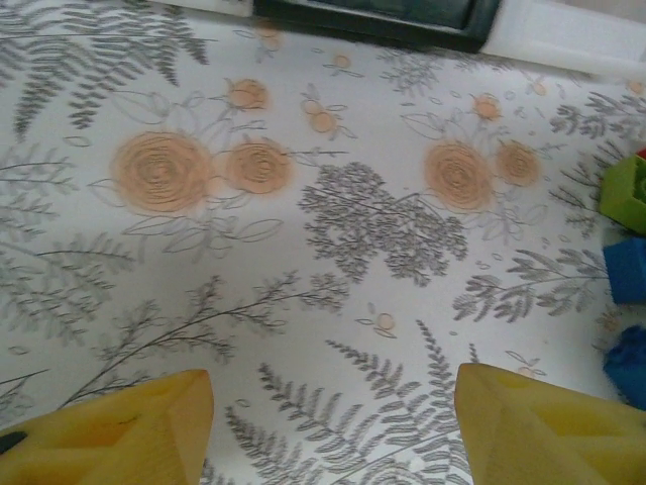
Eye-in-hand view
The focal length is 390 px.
<question>From the camera's perspective, does the hand sit right or left of the blue lego located at (x=624, y=257)?</question>
<answer>Left.</answer>
<question>gripper too close to the white container located at (x=588, y=35). which way should it move sideways, left or right?</question>
<answer>Left.</answer>
<question>Do your fingertips sit left of the lime green lego located at (x=624, y=179)? True or false?</question>
<answer>True.</answer>
<question>In the picture, does the path from the white container located at (x=588, y=35) to the lime green lego located at (x=624, y=179) go down or up?</question>
<answer>Down.</answer>
<question>The blue lego located at (x=624, y=257) remains still. In the picture, must the white container located at (x=588, y=35) travel down or up to get to it?</question>
<answer>Down.</answer>
